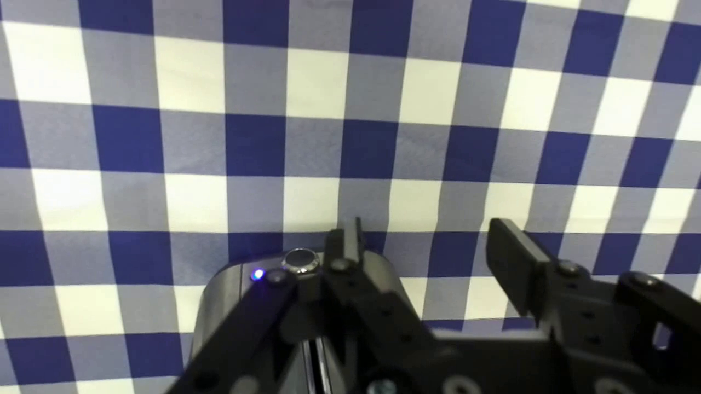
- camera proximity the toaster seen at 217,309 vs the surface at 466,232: the toaster seen at 217,309
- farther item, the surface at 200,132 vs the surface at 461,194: the surface at 461,194
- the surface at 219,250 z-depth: 30.2 centimetres
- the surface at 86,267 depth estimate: 29.1 centimetres
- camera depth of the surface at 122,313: 30.8 centimetres
